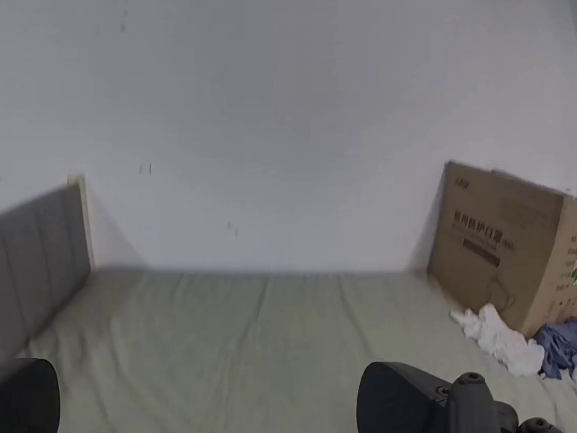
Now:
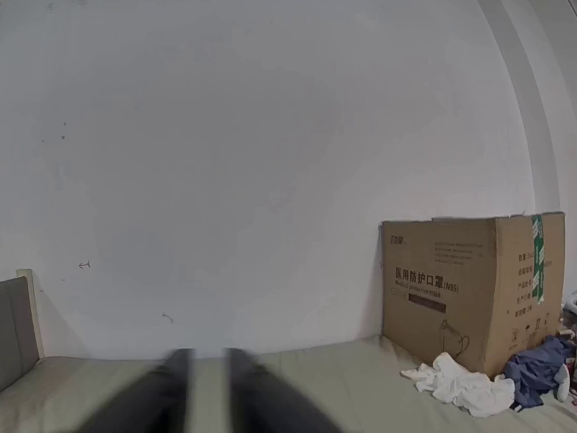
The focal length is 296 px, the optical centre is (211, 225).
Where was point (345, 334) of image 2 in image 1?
[395, 264]
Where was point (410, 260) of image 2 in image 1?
[472, 207]
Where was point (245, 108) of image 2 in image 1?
[331, 18]
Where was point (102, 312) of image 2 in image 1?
[162, 220]
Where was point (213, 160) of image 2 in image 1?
[294, 68]
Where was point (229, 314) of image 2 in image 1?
[293, 230]
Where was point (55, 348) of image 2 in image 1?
[106, 256]
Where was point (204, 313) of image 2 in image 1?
[269, 227]
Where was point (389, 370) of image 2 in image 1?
[439, 310]
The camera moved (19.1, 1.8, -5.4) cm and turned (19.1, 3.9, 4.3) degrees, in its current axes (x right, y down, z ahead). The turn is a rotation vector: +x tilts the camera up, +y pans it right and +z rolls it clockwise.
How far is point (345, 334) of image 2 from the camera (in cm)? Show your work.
Match in image 1: (395, 264)
Lens distortion: too large to triangulate
Depth: about 115.0 cm
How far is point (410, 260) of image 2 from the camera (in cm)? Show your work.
Match in image 1: (472, 207)
Lens distortion: too large to triangulate
Depth: about 95.2 cm
